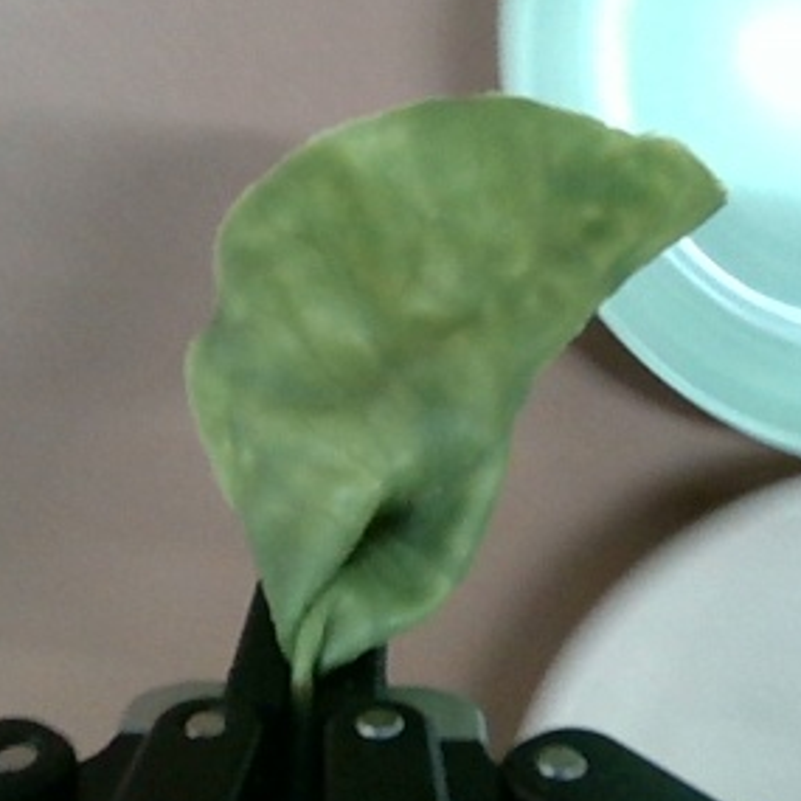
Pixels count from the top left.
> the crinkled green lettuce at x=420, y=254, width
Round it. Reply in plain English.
It measures about 5 cm.
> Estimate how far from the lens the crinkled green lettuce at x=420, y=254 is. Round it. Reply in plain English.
The camera is 15 cm from the crinkled green lettuce at x=420, y=254.
